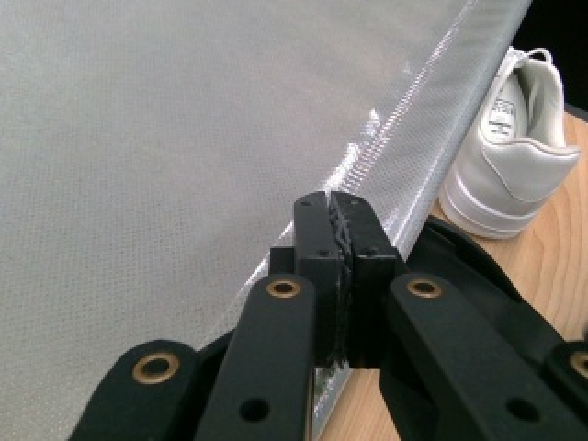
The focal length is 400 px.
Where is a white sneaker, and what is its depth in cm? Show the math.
Position in the image: (513, 162)
Edges: (478, 234), (558, 74)
Span in pixels = sqrt((558 - 478)^2 + (234 - 74)^2) = 179 px
Real span ≈ 14.4 cm
Distance = focal length * real span / span in pixels = 400 * 14.4 / 179 = 32.2 cm
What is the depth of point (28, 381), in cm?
9.3
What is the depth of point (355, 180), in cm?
11.9
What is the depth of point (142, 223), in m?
0.12
